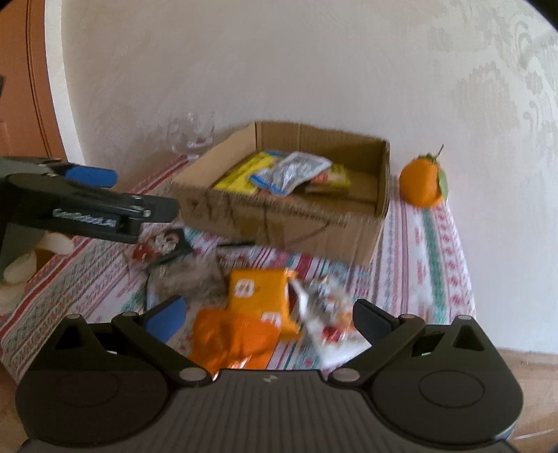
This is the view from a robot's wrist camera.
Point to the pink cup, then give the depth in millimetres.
I'd need a view that shows the pink cup, and this one doesn't.

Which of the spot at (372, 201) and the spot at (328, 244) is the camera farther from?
the spot at (372, 201)

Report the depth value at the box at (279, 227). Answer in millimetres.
274 mm

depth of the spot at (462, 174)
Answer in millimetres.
383 mm

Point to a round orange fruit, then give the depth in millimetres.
(420, 183), 348 mm

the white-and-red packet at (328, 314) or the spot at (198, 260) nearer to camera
the white-and-red packet at (328, 314)

